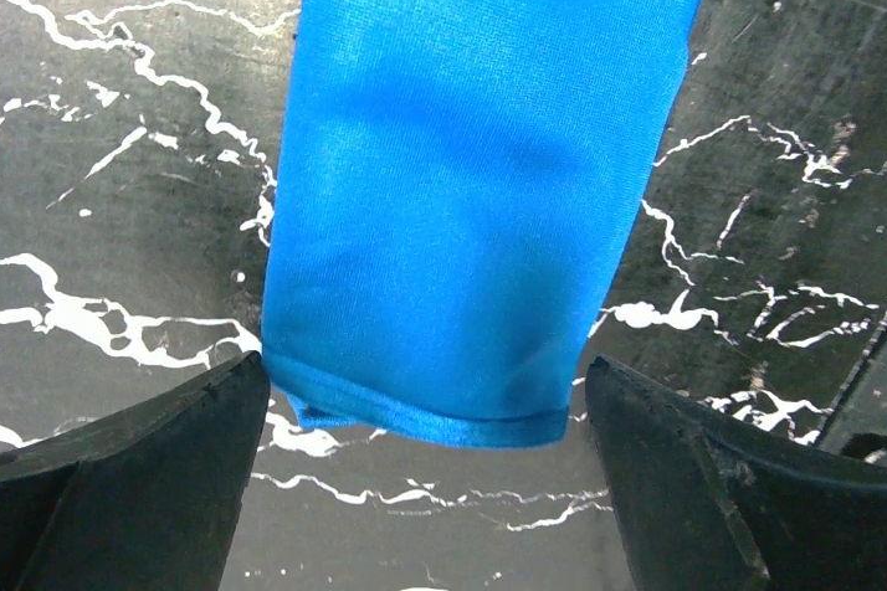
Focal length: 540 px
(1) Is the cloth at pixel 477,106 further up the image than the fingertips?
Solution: yes
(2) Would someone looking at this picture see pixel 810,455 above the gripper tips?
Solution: no
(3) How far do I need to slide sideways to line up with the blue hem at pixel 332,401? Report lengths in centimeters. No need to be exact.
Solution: 2 centimeters left
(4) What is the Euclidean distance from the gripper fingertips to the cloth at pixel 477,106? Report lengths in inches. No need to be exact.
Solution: 3 inches
